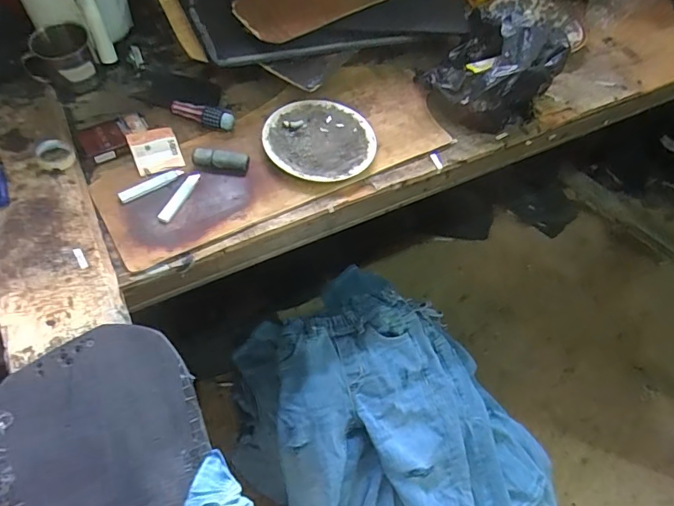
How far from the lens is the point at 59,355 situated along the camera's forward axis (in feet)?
1.633

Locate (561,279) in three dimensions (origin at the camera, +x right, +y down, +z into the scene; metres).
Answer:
(0.755, 0.089, 1.599)

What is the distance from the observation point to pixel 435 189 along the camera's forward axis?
819 millimetres

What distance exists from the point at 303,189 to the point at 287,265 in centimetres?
74.4

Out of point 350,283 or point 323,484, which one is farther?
point 350,283

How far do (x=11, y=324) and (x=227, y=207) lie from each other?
0.942 ft

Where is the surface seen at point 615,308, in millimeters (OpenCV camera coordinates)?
(909, 182, 1555)

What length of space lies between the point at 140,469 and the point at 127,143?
1.430ft

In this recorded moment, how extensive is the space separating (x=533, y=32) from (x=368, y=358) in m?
0.607

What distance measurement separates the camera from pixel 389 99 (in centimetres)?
81.7

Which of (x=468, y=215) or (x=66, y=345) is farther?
(x=468, y=215)

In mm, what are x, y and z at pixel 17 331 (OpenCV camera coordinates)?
(-355, 87, 514)

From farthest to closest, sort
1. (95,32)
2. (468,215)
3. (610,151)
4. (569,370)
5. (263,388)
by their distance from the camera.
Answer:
(610,151) → (468,215) → (569,370) → (263,388) → (95,32)

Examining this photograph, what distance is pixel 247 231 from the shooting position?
25.19 inches

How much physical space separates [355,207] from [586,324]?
1.150 meters

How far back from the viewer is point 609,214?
68.41 inches

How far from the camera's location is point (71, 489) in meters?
0.434

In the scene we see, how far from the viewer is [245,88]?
78.2 cm

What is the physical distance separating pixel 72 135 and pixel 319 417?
0.556 m

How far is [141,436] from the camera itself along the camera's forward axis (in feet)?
1.528

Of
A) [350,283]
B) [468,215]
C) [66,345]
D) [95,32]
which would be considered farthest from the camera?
[468,215]

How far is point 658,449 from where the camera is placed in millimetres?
1340

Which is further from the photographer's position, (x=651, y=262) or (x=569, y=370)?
(x=651, y=262)
